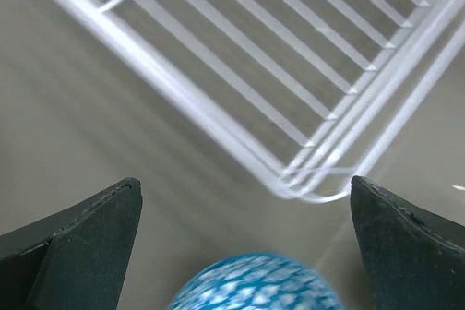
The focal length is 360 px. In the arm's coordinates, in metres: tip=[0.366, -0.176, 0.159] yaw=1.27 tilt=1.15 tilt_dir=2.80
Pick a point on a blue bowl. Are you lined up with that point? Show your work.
Blue bowl: at (256, 305)
Where the gripper would land if lowered vertically: (229, 213)
Error right in the image ≈ 0.020 m
Error up in the image ≈ -0.066 m
Image right, in the arm's axes = (cos(yaw), sin(yaw)) = (cos(1.27), sin(1.27)) = (0.296, 0.955)
Image up, in the arm's axes = (-sin(yaw), cos(yaw)) = (-0.955, 0.296)
Move = error right × image right + error up × image up = 0.020 × (0.296, 0.955) + (-0.066) × (-0.955, 0.296) = (0.069, 0.000) m
New position = tip + move = (0.366, -0.176) + (0.069, 0.000) = (0.435, -0.176) m
Distance to move = √(0.069² + 0.000²) = 0.069 m
Lined up (within 0.02 m)? 0.069 ≥ 0.02, so no
